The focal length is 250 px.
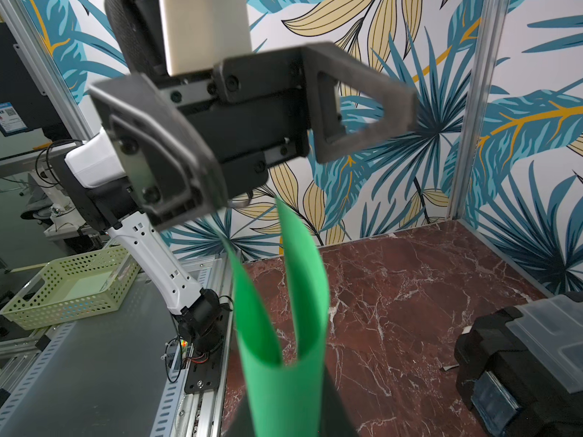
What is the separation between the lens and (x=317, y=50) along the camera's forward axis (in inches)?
5.17

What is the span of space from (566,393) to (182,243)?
0.859m

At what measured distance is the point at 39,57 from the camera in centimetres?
51.4

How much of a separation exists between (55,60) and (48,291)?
2.115 ft

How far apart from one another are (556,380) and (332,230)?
59.1 centimetres

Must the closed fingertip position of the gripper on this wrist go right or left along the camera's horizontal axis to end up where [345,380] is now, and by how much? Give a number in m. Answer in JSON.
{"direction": "right", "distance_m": 0.105}

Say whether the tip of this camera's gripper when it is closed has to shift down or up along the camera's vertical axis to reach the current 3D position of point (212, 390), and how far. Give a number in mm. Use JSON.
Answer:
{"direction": "down", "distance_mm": 274}

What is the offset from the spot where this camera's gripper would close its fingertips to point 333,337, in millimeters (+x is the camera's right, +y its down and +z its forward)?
(93, 196, 453)

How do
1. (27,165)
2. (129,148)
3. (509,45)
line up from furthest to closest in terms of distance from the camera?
1. (27,165)
2. (509,45)
3. (129,148)

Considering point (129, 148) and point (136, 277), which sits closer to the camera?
point (129, 148)

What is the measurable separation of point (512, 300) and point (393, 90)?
66.9cm

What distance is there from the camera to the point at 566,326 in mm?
314

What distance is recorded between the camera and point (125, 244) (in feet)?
1.410

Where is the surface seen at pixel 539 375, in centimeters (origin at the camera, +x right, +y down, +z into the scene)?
(28.2, 16.7, 28.5)

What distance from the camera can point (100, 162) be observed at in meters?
0.322

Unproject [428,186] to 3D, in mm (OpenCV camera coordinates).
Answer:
(435, -94, 785)

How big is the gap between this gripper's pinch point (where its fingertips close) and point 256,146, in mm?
108

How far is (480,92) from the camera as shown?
629 mm

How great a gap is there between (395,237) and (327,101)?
2.312ft

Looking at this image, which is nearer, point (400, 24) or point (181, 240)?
point (400, 24)

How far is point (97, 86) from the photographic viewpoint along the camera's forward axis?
90mm

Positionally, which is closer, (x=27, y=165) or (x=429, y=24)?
(x=429, y=24)

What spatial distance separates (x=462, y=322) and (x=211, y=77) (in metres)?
0.633

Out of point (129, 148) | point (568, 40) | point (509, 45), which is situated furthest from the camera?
point (509, 45)

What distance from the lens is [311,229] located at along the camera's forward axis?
32.27 inches

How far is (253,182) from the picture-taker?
0.150m

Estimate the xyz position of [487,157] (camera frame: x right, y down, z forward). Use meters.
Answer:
(0.529, -0.154, 0.666)
